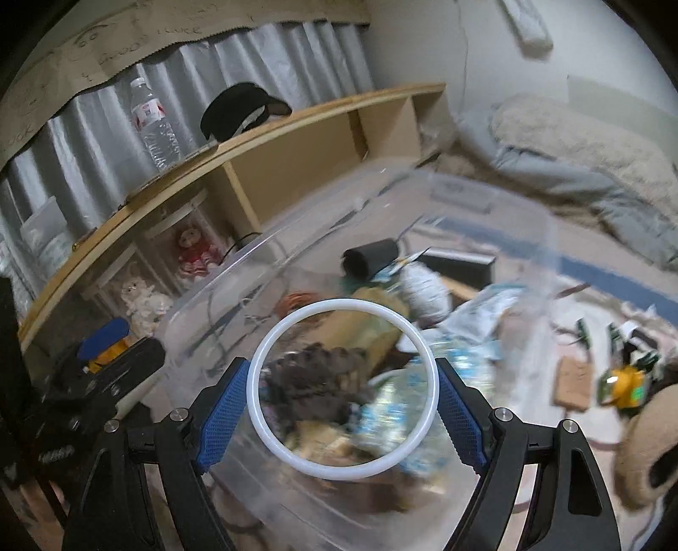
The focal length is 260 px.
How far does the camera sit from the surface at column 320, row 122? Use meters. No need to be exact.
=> 0.78 meters
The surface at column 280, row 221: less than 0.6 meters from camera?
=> Yes
